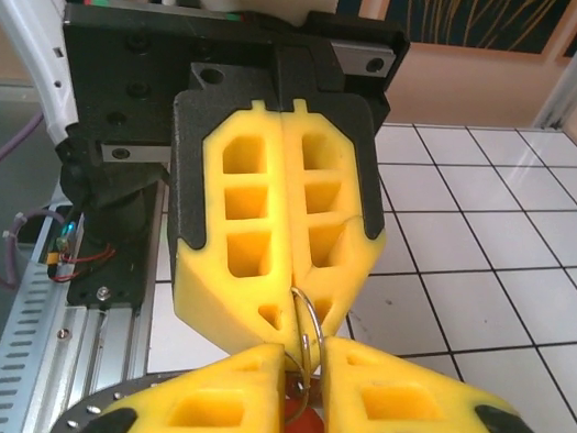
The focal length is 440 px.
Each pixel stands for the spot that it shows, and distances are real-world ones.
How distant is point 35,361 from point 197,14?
0.382m

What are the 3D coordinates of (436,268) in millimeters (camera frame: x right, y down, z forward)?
(178, 62, 521)

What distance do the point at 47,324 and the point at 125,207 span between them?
130 mm

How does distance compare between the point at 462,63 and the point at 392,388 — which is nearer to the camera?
the point at 392,388

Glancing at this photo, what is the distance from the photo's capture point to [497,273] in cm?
52.9

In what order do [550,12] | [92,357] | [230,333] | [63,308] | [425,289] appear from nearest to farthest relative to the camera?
[230,333], [92,357], [63,308], [425,289], [550,12]

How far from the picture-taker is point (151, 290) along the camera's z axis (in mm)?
450

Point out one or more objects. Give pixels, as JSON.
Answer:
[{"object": "grey round plate", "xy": [80, 422]}]

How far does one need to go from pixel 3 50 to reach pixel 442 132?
0.693 metres

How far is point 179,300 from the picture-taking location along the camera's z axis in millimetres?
108

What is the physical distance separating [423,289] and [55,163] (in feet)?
1.588

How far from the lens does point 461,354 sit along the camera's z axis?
446mm

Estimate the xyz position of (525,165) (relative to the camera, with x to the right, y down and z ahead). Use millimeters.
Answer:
(387, -83, 697)

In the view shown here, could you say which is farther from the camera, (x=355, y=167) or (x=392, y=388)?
(x=355, y=167)

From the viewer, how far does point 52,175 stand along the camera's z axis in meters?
0.542

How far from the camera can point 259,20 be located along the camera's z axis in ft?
0.422

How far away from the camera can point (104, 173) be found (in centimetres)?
37.7

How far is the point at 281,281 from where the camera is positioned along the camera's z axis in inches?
3.87
